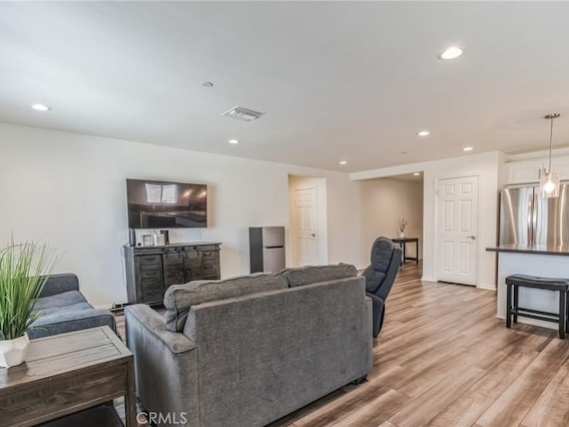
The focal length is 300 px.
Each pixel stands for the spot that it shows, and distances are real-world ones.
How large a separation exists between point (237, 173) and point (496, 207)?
4.64 m

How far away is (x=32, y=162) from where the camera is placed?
373 cm

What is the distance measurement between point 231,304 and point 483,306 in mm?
4194

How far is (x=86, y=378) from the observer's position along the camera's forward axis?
1.31 m

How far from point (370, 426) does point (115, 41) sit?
9.42 feet

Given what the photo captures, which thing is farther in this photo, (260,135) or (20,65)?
(260,135)

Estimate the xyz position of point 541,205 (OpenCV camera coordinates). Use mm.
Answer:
(4102, -120, 4786)

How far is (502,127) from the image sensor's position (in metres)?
3.84

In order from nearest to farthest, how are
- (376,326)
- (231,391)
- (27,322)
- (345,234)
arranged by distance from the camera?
1. (27,322)
2. (231,391)
3. (376,326)
4. (345,234)

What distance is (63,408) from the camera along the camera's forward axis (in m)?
1.26

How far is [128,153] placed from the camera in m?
4.40

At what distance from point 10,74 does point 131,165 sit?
2.13 meters

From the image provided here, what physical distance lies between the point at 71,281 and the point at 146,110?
6.96 feet

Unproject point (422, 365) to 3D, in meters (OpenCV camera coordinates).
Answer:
(1.19, 1.31, 2.59)

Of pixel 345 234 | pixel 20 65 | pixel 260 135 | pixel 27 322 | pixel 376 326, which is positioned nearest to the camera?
pixel 27 322

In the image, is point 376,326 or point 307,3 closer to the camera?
point 307,3

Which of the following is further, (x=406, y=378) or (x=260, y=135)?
(x=260, y=135)

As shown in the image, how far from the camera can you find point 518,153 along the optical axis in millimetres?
5504

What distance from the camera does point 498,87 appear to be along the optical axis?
2629 millimetres

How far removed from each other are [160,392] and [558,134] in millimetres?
5652

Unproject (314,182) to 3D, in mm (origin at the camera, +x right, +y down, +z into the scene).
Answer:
(719, -744, 7305)

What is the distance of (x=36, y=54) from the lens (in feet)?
6.69

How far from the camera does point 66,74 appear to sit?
7.61ft
